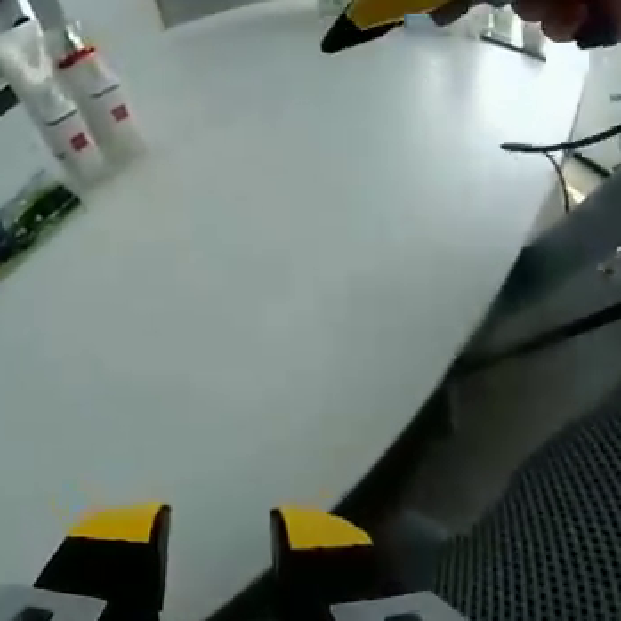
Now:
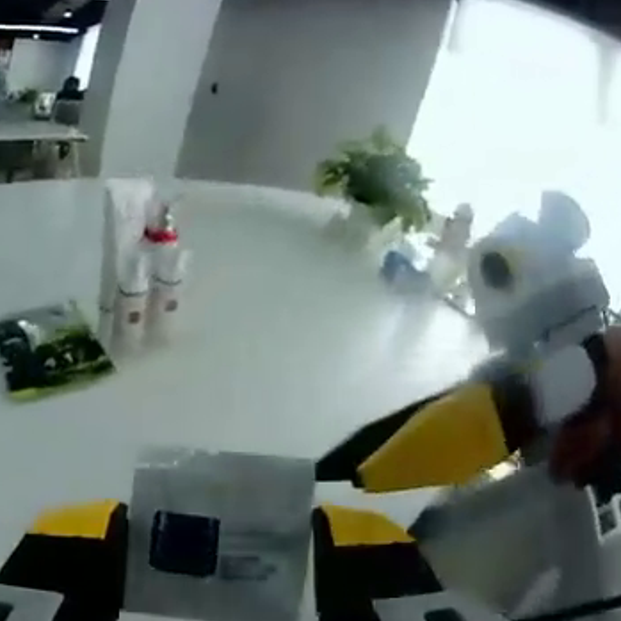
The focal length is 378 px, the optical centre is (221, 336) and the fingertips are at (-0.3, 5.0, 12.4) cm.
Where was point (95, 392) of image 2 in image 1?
[69, 231]
